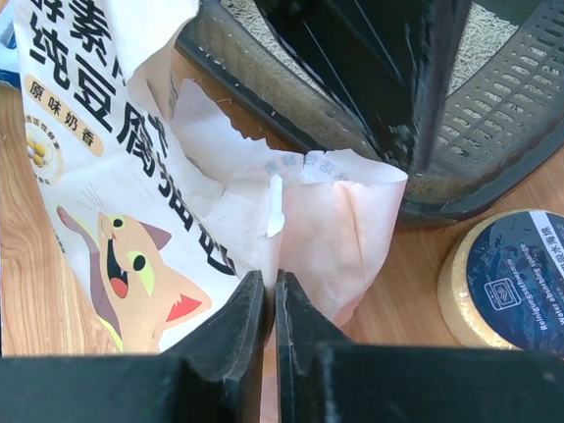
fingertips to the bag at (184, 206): 4 cm.
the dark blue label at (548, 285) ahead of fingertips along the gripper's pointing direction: 6 cm.
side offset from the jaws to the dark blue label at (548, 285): Right 18 cm.
